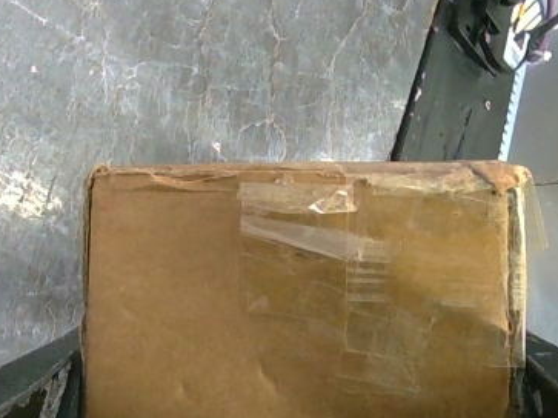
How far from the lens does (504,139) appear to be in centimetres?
51.9

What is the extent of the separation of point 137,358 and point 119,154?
0.670 ft

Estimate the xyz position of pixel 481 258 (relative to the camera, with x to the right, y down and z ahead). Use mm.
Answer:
(32, 8, 93)

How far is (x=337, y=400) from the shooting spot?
0.09 metres

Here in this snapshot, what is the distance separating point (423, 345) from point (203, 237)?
0.125ft

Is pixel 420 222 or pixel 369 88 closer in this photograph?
pixel 420 222

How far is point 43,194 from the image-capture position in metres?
0.26

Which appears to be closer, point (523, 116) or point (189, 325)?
point (189, 325)

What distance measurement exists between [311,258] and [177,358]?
0.085 feet

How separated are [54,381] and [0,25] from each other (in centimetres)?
21.2

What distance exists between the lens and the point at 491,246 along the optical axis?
0.09 meters

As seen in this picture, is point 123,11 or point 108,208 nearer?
point 108,208

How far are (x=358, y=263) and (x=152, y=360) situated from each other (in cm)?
3.5

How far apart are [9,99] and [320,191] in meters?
0.20

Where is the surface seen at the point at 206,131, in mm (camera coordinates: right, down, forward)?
(-37, -40, 319)

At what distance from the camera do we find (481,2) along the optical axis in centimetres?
49.9

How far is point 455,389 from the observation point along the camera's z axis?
9.2cm

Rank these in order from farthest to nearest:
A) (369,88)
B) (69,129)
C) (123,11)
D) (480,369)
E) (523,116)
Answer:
(523,116) → (369,88) → (123,11) → (69,129) → (480,369)

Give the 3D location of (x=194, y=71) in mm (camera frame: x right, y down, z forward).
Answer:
(-44, -71, 318)

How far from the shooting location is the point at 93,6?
0.28 meters

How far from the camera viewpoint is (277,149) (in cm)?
35.0

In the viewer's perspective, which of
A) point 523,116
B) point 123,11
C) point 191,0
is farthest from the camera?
point 523,116

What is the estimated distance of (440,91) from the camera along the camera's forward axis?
46.2 centimetres
